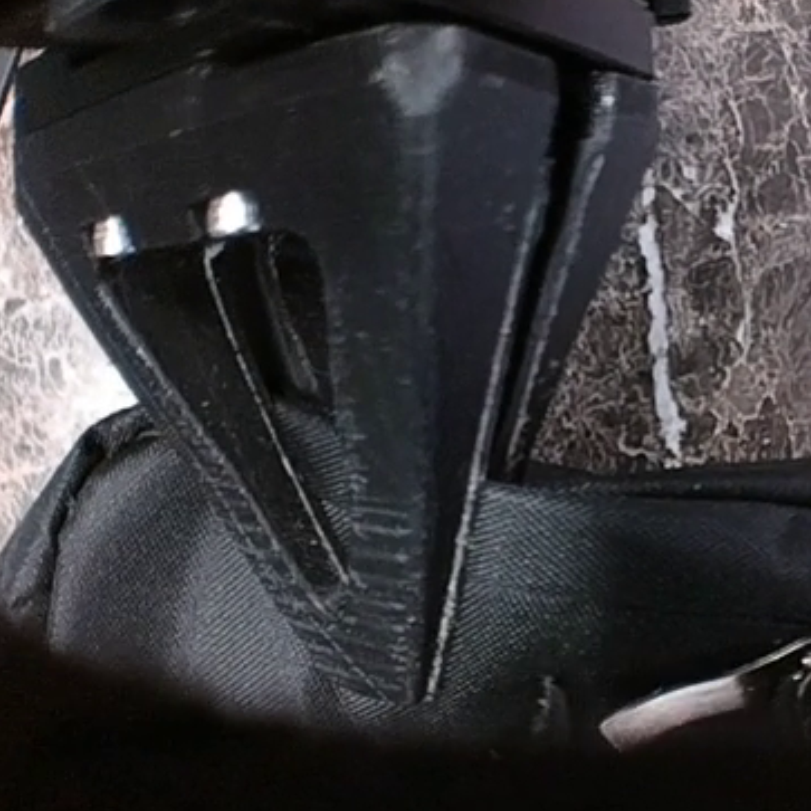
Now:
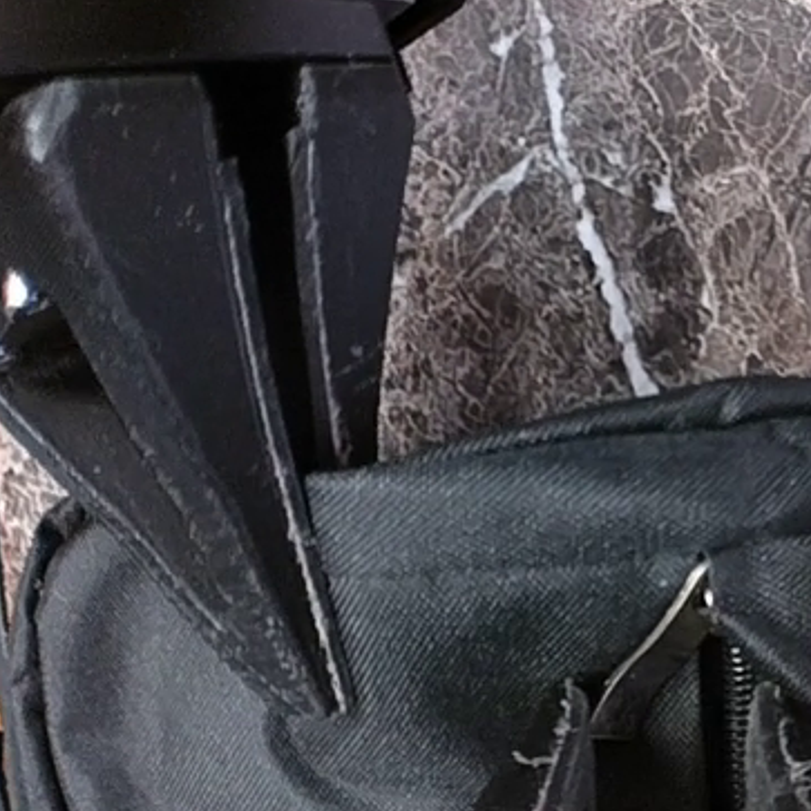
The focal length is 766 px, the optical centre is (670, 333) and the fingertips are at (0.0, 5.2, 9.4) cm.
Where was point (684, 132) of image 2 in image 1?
[758, 167]
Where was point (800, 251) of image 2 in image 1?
out of view
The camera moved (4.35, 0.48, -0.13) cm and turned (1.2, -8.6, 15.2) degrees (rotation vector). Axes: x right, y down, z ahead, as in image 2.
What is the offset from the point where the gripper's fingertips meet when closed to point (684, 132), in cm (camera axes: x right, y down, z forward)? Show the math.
Match in image 1: (758, 167)
Lens distortion: small
Corrected for the turn = (758, 167) rotated by (-1.2, 8.6, -15.2) degrees = (829, 147)
Shift in x = 829 - 684 = 145 px
Pixels from centre = 829 - 670 = 159 px
Depth = (focal length × move right - pixels from centre × move ahead) / shift = (766 × 4.35 - 159 × (-0.13)) / 145 = (3332.1 - (-20.67)) / 145 = 3352.77 / 145 = 23.1 cm
Right of the camera = (x - centre x) × depth / focal length = (684 - 670) × 23.1 / 766 = 0.4 cm
Down from the camera = (y - centre y) × depth / focal length = (132 - 333) × 23.1 / 766 = -6.1 cm
From the fingertips = (right, down, depth) - fingertips = (0.4, -6.1, 23.1) - (0.0, 5.2, 9.4) = (0.4, -11.3, 13.7) cm
Would the fingertips close on that exact spot? no
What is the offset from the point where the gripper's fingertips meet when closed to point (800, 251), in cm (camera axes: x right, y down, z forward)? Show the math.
Match in image 1: out of view, so can't triangulate
Depth ≈ 23.0 cm
Right of the camera = (x - centre x) × depth / focal length = (800 - 670) × 23.0 / 766 = 3.9 cm
Down from the camera = (y - centre y) × depth / focal length = (251 - 333) × 23.0 / 766 = -2.5 cm
From the fingertips = (right, down, depth) - fingertips = (3.9, -2.5, 23.0) - (0.0, 5.2, 9.4) = (3.9, -7.7, 13.6) cm
Would the fingertips close on that exact spot? no
